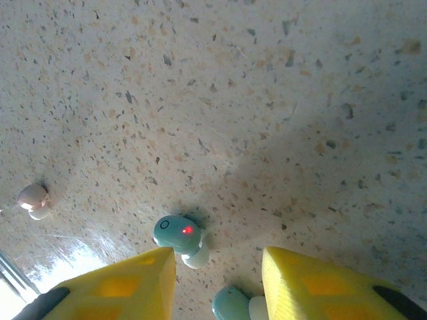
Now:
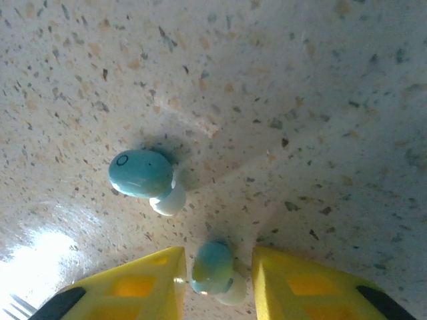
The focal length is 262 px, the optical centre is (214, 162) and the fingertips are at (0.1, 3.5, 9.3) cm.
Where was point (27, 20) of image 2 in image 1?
[109, 119]
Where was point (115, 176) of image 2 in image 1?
[157, 235]
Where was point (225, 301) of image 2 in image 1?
out of view
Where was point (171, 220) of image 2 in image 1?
[197, 270]
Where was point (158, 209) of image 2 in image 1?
[187, 263]
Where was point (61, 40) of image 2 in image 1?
[129, 134]
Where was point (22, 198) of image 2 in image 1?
[80, 233]
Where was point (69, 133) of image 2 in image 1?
[125, 193]
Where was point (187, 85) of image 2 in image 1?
[215, 178]
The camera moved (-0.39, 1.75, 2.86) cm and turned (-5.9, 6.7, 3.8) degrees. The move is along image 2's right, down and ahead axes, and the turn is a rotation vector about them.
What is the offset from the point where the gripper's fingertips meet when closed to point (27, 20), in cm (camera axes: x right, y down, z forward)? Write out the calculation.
Same point in image 1: (109, 119)
Lens distortion: small
Without the rotation = (109, 119) rotated by (5.9, -6.7, -3.8) degrees = (65, 96)
Parallax in y = 96 − 20 = 76 px
Pixels from centre = 96 − 162 = -66 px
Depth = (focal length × move down − pixels from centre × move ahead) / parallax = (262 × 1.75 − (-66) × 2.86) / 76 = (458.5 − (-188.76)) / 76 = 647.26 / 76 = 8.5 cm
Right of the camera = (x − centre x) × depth / focal length = (27 − 214) × 8.5 / 262 = -6.1 cm
Down from the camera = (y − centre y) × depth / focal length = (20 − 162) × 8.5 / 262 = -4.6 cm
Offset = (right, down, depth) − fingertips = (-6.1, -4.6, 8.5) − (0.1, 3.5, 9.3) = (-6.2, -8.1, -0.8) cm
If I closed now, would that point be between the fingertips? no
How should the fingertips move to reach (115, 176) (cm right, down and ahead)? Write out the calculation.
Same point in image 1: (157, 235)
Lens distortion: small
Without the rotation = (157, 235) rotated by (5.9, -6.7, -3.8) degrees = (130, 213)
Parallax in y = 213 − 176 = 37 px
Pixels from centre = 213 − 162 = 51 px
Depth = (focal length × move down − pixels from centre × move ahead) / parallax = (262 × 1.75 − 51 × 2.86) / 37 = (458.5 − 145.86) / 37 = 312.64 / 37 = 8.4 cm
Right of the camera = (x − centre x) × depth / focal length = (115 − 214) × 8.4 / 262 = -3.2 cm
Down from the camera = (y − centre y) × depth / focal length = (176 − 162) × 8.4 / 262 = 0.4 cm
Offset = (right, down, depth) − fingertips = (-3.2, 0.4, 8.4) − (0.1, 3.5, 9.3) = (-3.3, -3.1, -0.9) cm
If I closed now, would that point be between the fingertips? no
